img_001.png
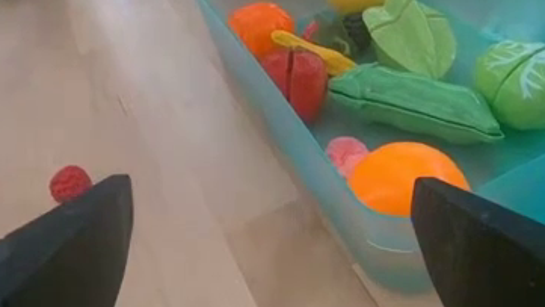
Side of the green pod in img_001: right.
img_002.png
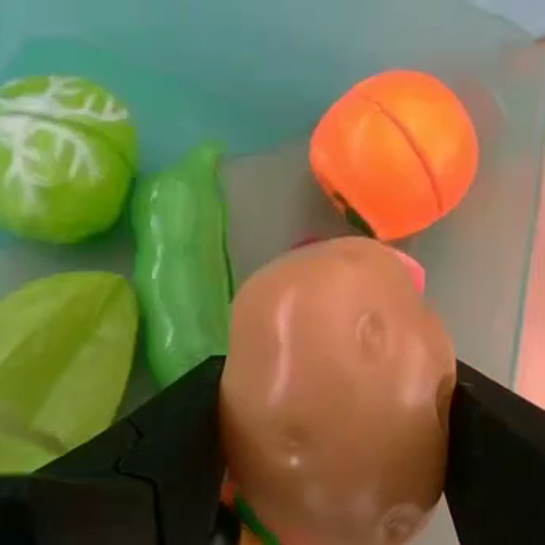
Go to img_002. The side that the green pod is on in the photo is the left.
